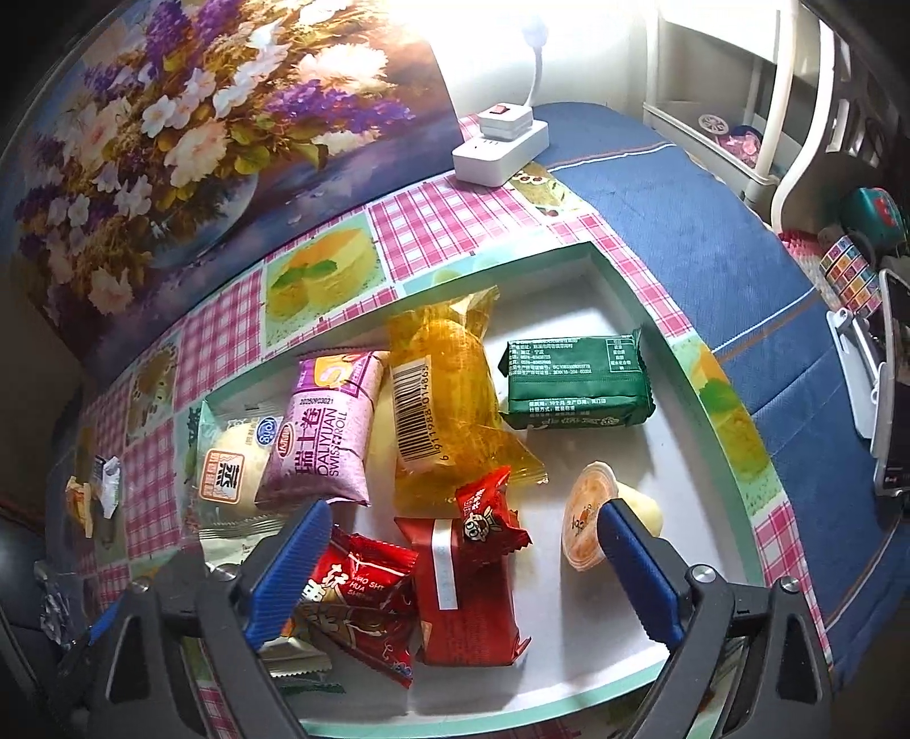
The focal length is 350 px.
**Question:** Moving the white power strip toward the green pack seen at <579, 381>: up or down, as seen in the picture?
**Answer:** Down.

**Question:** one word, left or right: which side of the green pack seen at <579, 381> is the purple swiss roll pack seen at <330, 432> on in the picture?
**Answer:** Left.

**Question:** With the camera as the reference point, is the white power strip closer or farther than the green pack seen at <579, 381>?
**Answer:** Farther.

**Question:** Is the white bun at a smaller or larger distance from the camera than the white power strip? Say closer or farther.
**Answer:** Closer.

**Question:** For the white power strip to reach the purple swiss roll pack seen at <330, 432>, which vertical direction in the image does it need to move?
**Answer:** Down.

